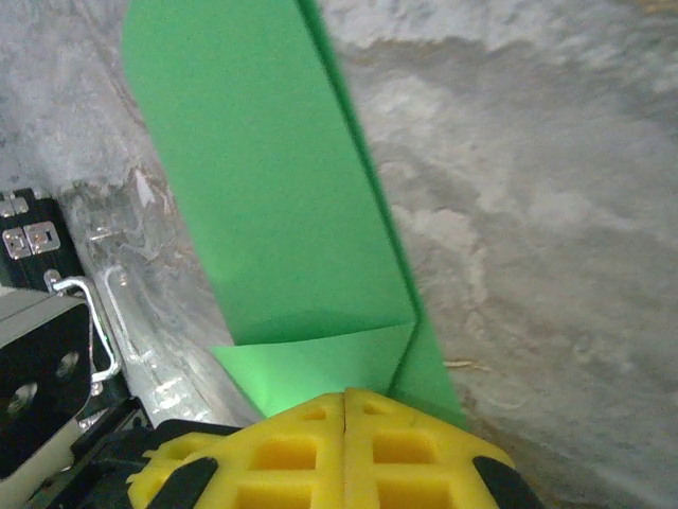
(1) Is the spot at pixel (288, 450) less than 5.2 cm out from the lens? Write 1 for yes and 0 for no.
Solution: 0
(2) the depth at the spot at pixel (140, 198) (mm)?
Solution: 200 mm
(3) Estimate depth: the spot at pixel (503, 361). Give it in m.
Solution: 0.071 m
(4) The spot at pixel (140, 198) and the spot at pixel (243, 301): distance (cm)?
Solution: 10.5 cm
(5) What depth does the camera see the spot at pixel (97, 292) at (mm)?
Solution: 394 mm
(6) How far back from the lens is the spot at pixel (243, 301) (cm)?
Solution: 13.1 cm
